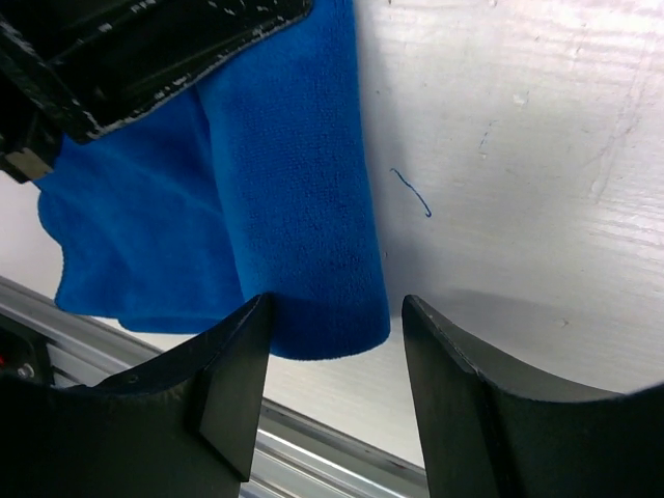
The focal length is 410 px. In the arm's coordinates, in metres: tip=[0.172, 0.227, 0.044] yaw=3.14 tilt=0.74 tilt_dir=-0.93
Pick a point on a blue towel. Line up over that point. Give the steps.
Blue towel: at (229, 197)
Where the gripper would land: (336, 304)
Offset right in the image ≈ -0.042 m
Offset up in the image ≈ 0.037 m
Image right, in the arm's axes = (cos(yaw), sin(yaw)) = (cos(3.14), sin(3.14)) = (-1.000, 0.002)
Image up, in the arm's axes = (-sin(yaw), cos(yaw)) = (-0.002, -1.000)
Move = offset right · image right + offset up · image up = -0.042 · (-1.000, 0.002) + 0.037 · (-0.002, -1.000) = (0.042, -0.037) m
Goal = tip + move = (0.172, 0.227) + (0.042, -0.037) = (0.214, 0.190) m
Distance to move = √(0.042² + (-0.037)²) = 0.056 m
Lined up before moving (within 0.02 m)? 0.056 ≥ 0.02, so no
